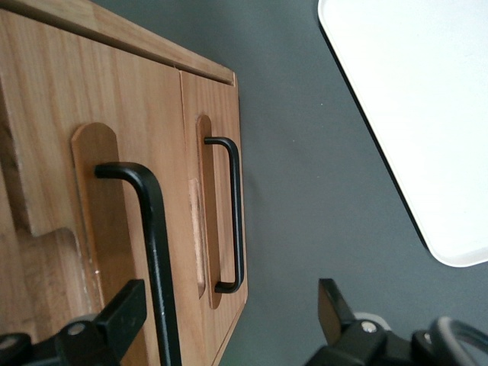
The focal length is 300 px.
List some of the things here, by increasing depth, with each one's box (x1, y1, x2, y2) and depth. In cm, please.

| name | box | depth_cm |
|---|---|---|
| wooden cabinet | [0, 0, 247, 366] | 13.7 |
| white tray | [318, 0, 488, 267] | 33.7 |

